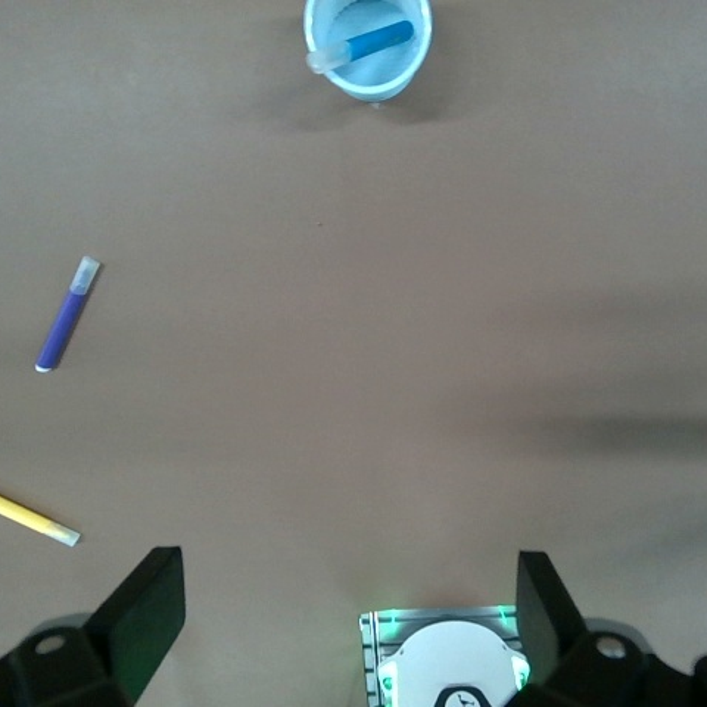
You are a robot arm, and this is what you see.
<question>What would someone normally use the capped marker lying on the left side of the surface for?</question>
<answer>It is normally used for drawing or writing.</answer>
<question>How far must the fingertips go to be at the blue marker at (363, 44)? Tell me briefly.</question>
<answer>Roughly 15.9 inches.</answer>
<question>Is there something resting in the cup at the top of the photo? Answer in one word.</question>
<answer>Yes</answer>
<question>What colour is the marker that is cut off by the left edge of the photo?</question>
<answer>The marker at the left edge is yellow.</answer>
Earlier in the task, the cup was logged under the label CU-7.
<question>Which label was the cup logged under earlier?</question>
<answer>The cup was logged under the label CU-7.</answer>
